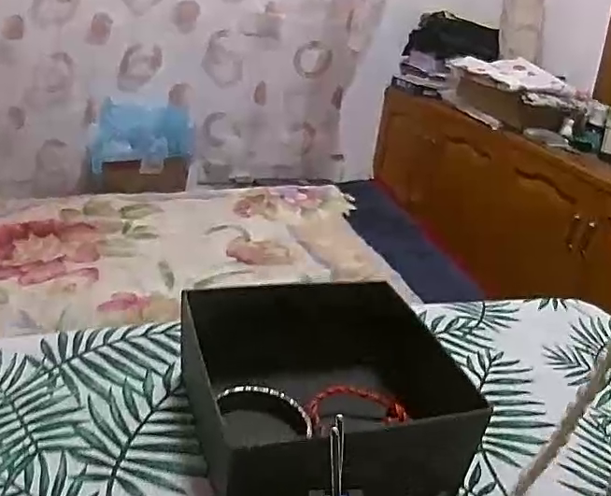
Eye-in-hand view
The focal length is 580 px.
(1) How far from the camera would you say pixel (x=561, y=104) is in m?
Solution: 1.71 m.
(2) What distance is there between the wooden cabinet at (x=571, y=216) and pixel (x=241, y=318) in m?
Solution: 1.42 m.
(3) How far does the camera sit from the wooden cabinet at (x=571, y=216) in m?
Solution: 1.51 m.
(4) Distance of pixel (x=208, y=251) from the lens in m?
Solution: 1.19 m.
(5) Farther one, pixel (x=241, y=385) or pixel (x=8, y=85)?
Solution: Pixel (x=8, y=85).
